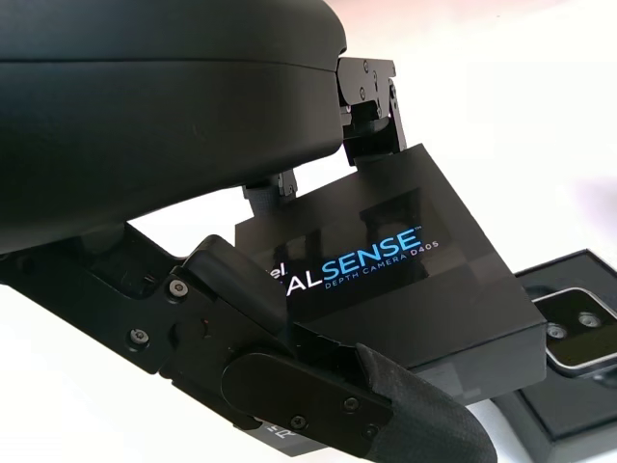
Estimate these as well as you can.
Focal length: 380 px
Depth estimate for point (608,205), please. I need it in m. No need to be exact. Maybe 0.29 meters.
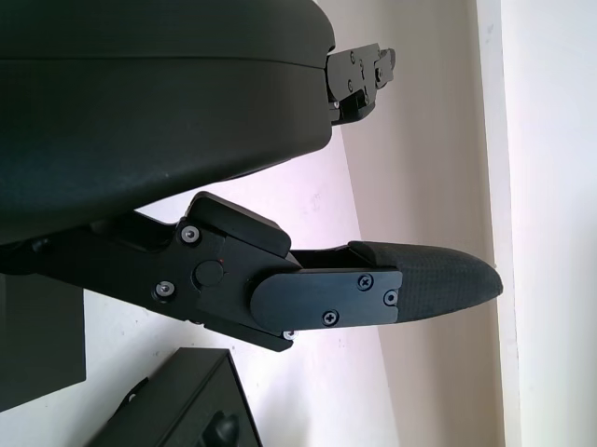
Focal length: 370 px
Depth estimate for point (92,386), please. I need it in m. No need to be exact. Maybe 0.17 meters.
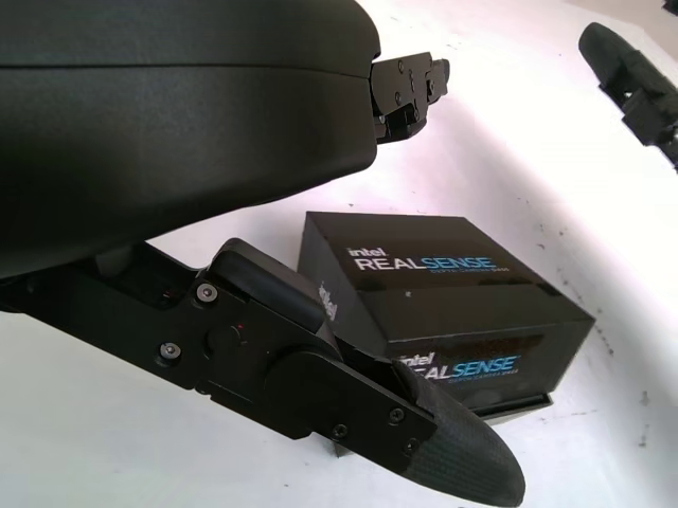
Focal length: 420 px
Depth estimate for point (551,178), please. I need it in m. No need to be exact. Maybe 0.37 meters.
